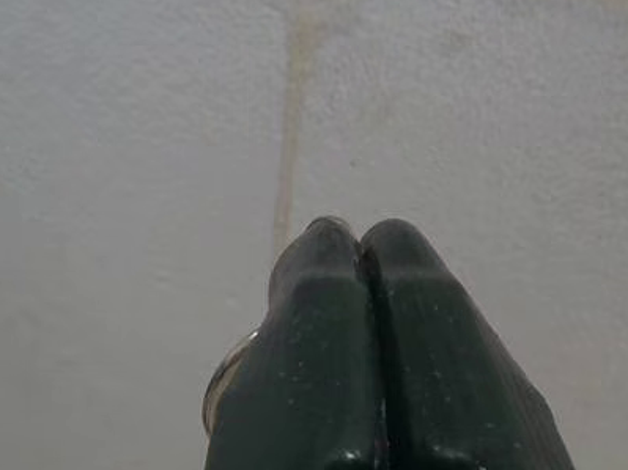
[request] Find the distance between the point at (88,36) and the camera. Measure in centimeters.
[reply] 29.2 cm from the camera.
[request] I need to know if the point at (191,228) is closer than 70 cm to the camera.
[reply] Yes
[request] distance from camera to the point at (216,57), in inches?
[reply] About 10.9 in from the camera.
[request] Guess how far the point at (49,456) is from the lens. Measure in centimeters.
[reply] The camera is 49.5 cm from the point at (49,456).
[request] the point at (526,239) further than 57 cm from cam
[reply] No
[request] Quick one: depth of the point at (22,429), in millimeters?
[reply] It's about 489 mm away.
